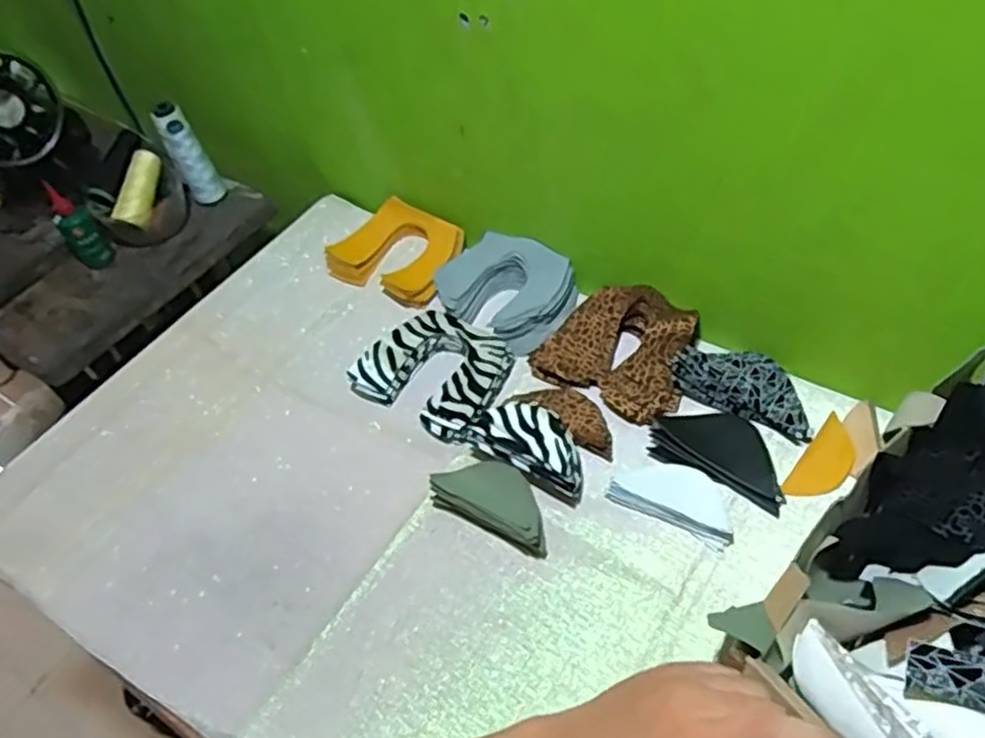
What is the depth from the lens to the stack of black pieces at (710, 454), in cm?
71.9
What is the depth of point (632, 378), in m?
0.764
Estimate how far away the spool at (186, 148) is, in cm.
101.6
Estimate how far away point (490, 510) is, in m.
0.664
